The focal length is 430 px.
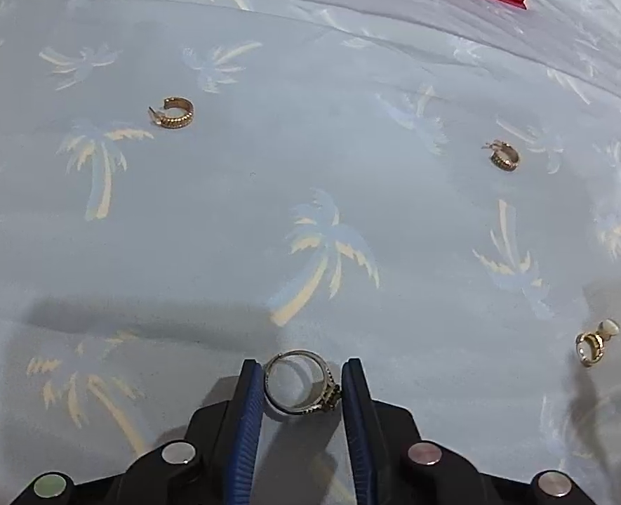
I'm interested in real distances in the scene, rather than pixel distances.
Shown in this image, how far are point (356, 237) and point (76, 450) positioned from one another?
0.123 metres

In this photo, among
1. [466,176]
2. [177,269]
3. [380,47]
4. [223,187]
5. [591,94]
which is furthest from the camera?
[591,94]

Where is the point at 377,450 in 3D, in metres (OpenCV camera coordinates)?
(0.013, 0.039, 0.078)

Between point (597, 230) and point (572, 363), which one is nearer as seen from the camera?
point (572, 363)

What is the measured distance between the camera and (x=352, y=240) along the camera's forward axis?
163 mm

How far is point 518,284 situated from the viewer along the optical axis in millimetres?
168

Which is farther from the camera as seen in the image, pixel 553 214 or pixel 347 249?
pixel 553 214

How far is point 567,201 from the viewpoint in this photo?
0.204 meters

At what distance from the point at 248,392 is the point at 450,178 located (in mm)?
140

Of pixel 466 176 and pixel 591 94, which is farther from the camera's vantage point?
pixel 591 94

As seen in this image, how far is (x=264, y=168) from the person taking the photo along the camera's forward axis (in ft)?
0.567

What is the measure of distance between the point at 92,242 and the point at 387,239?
0.111 meters

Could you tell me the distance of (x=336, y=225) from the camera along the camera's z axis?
16.5 centimetres

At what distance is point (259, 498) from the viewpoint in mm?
110

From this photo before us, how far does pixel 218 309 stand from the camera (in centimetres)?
13.9

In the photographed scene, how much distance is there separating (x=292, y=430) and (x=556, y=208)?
172 mm

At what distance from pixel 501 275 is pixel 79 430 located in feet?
0.547

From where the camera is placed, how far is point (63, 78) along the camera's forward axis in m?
0.183

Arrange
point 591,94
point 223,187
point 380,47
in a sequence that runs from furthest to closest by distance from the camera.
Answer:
1. point 591,94
2. point 380,47
3. point 223,187

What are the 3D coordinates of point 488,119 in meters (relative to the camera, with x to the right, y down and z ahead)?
(0.102, -0.076, 0.225)

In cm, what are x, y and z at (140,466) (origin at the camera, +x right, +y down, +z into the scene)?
(-3.1, 3.9, 6.8)

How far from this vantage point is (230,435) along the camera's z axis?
3.15 inches

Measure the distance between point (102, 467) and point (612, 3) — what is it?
734 millimetres
